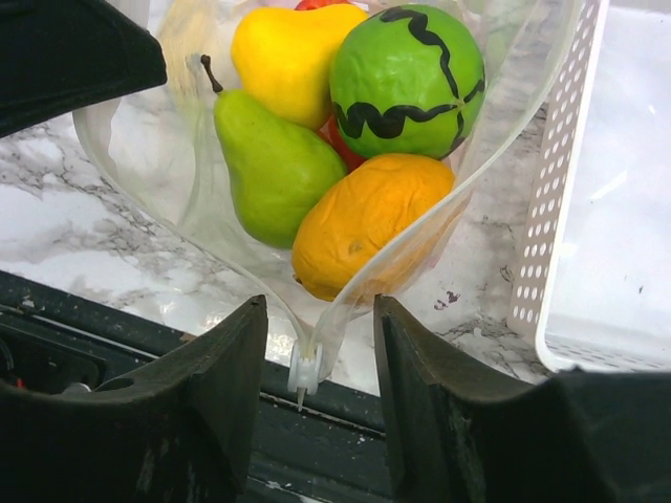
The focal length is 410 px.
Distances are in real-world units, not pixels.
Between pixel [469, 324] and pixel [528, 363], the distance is 0.05m.
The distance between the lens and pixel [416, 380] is 0.08m.
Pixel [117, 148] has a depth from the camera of 0.35m.
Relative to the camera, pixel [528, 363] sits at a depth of 0.32m.
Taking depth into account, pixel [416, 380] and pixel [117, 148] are 0.36m apart.
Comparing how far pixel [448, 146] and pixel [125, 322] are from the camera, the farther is pixel [125, 322].
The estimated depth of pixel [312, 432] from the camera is 0.33m.
